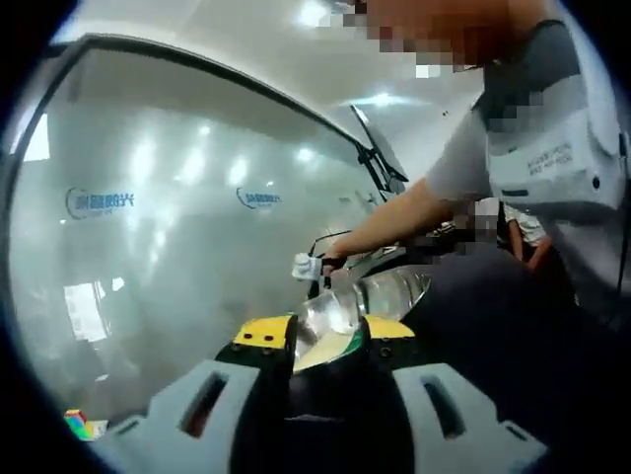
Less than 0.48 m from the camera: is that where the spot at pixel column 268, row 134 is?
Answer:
no
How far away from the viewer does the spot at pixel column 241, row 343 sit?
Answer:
approximately 0.077 m
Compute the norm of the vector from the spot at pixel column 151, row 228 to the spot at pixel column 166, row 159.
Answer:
approximately 0.281 m
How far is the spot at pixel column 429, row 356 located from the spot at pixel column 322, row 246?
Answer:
approximately 0.999 m
